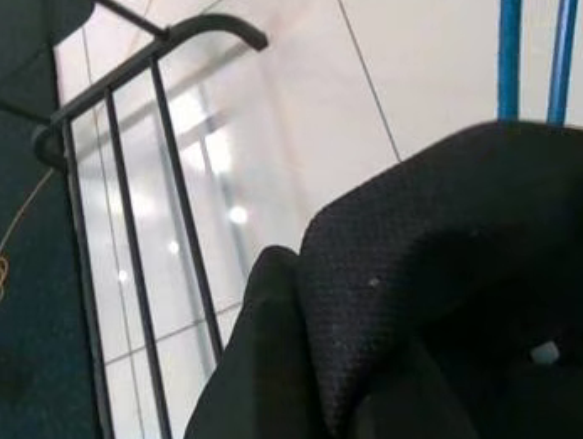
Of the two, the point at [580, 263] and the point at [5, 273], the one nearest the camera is the point at [580, 263].
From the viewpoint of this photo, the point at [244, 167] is 106.4 cm away.
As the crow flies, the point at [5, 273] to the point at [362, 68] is 79.3 cm.
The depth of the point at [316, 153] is 99.7 cm.
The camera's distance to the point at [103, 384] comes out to 110.9 cm.
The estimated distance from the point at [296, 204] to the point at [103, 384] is 44.4 cm.
